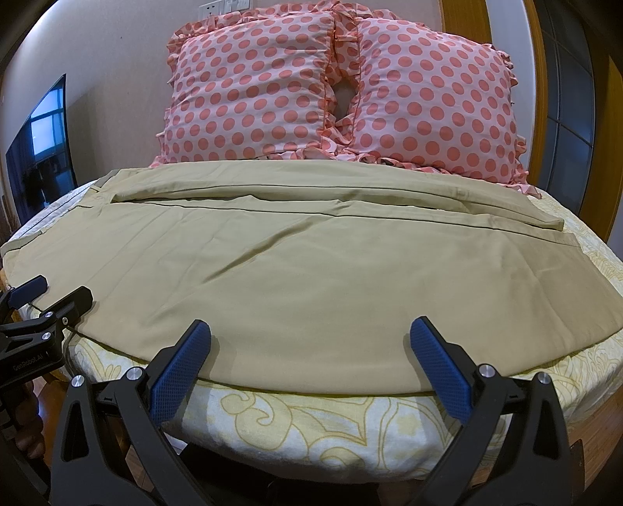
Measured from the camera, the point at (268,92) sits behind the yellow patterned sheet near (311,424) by 34.1 centimeters.
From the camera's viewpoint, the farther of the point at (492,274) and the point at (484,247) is the point at (484,247).
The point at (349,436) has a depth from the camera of 7.4 centimeters.
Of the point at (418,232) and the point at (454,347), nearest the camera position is the point at (454,347).
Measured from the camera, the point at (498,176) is 36.2 centimeters away.
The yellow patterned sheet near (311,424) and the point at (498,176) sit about 52.9 centimeters from each other.
